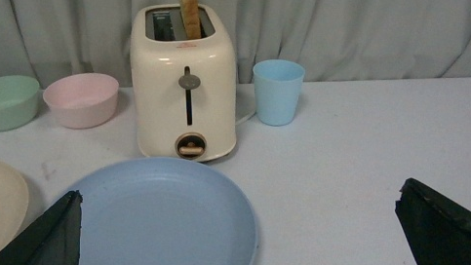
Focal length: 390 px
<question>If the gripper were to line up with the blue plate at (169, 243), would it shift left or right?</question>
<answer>With the gripper as reference, the blue plate at (169, 243) sits to the left.</answer>
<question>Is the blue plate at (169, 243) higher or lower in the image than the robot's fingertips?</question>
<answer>In the image, the blue plate at (169, 243) appears lower than the robot's fingertips.</answer>
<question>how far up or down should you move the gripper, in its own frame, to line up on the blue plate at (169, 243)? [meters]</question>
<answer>The up/down offset of the blue plate at (169, 243) from the tool axis, in the tool frame, is 0.26 meters down.</answer>
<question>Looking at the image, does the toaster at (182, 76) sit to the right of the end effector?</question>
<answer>no</answer>
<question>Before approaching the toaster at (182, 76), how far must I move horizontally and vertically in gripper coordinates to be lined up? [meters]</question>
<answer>To center the toaster at (182, 76) on the tool axis, the gripper moves 0.02 meters left and 0.12 meters down.</answer>
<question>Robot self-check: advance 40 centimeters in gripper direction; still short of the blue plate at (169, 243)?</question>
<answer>no</answer>
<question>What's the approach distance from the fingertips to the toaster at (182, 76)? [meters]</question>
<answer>Along the gripper's pointing direction, the toaster at (182, 76) lies ahead of the fingertips by 0.32 meters.</answer>
